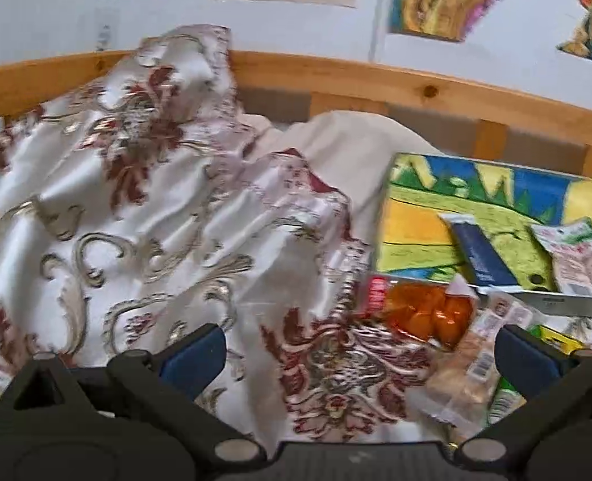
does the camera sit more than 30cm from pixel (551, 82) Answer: Yes
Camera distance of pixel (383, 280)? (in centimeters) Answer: Around 32.4cm.
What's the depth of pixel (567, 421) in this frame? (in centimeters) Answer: I'd estimate 6.2cm.
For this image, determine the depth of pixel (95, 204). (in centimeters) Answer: Around 31.8cm.
